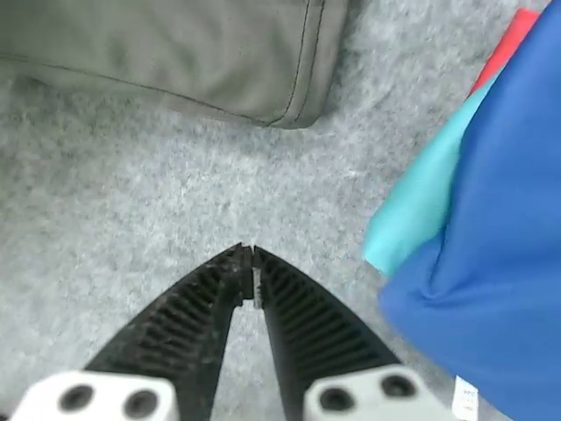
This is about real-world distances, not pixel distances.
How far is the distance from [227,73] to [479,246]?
0.467ft

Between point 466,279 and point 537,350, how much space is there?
49 mm

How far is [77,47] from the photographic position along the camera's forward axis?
7.75 inches

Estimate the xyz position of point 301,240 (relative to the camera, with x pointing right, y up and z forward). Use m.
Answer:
(0.015, -0.021, 0.232)

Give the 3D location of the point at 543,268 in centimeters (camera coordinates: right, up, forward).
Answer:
(11.3, -2.7, 16.8)

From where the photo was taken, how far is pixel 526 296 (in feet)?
0.560

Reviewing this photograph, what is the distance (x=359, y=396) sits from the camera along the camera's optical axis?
2.92 inches

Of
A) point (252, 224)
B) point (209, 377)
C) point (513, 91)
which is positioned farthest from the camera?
point (252, 224)

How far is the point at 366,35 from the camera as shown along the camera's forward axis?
19.7 cm

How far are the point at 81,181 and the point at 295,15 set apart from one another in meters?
0.143

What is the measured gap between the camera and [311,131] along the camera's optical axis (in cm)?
21.1

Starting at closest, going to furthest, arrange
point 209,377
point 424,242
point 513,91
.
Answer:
point 209,377 → point 513,91 → point 424,242

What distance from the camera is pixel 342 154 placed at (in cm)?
21.5

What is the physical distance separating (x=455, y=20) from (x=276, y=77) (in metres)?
0.092

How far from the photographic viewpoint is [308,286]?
0.372 ft

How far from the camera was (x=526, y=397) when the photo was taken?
0.191 meters

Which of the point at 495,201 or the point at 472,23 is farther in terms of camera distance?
the point at 472,23

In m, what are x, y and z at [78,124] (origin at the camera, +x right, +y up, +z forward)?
(-0.103, 0.042, 0.209)

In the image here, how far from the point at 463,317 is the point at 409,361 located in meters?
0.103

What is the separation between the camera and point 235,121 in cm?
20.9

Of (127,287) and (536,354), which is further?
(127,287)

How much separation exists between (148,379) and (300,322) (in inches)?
1.50
